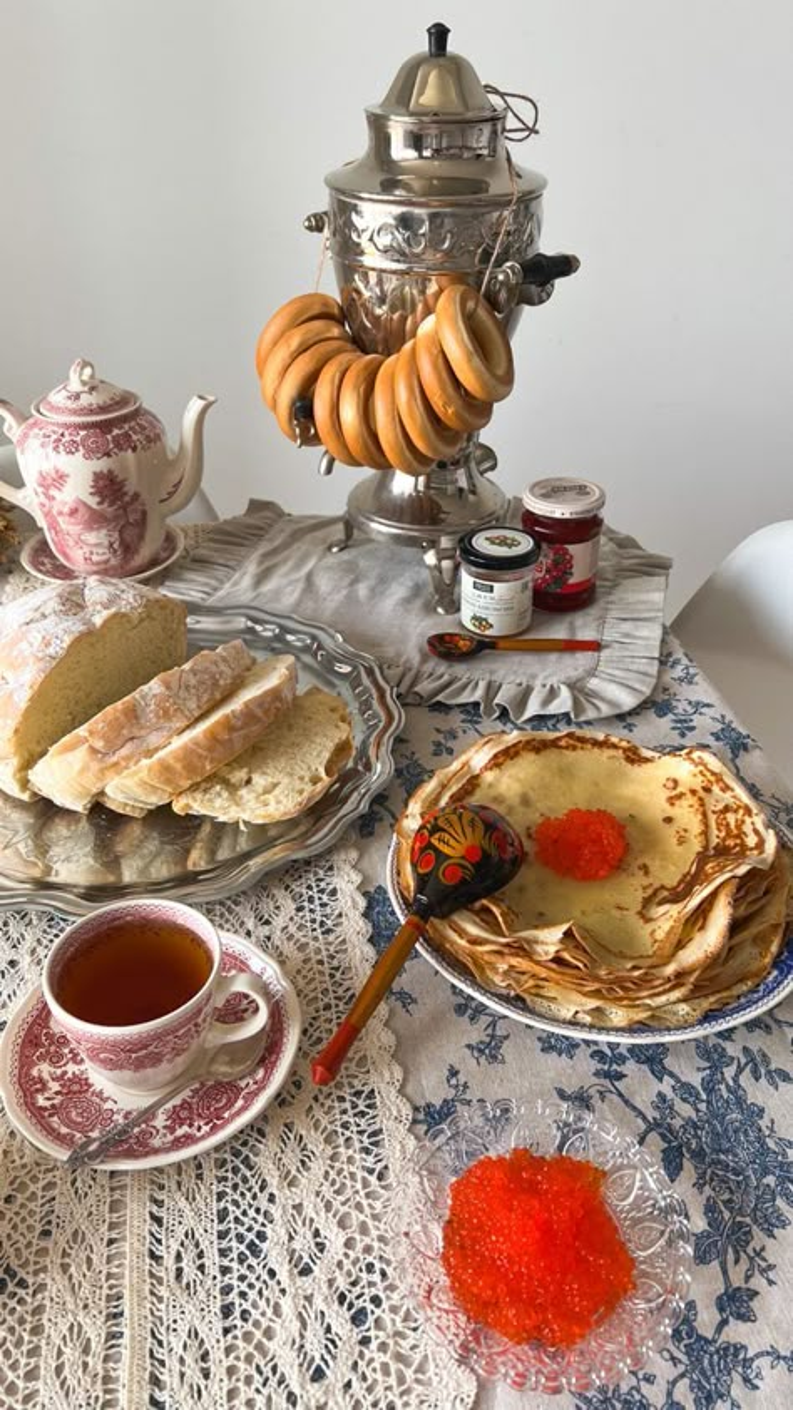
camera range to the small wooden spoon at (439, 890) ... 30.2in.
the white linen napkin at (407, 616) depth (from camera) ... 45.3in.
farther from lens, the point at (30, 920) or the point at (700, 1208) ... The point at (30, 920).
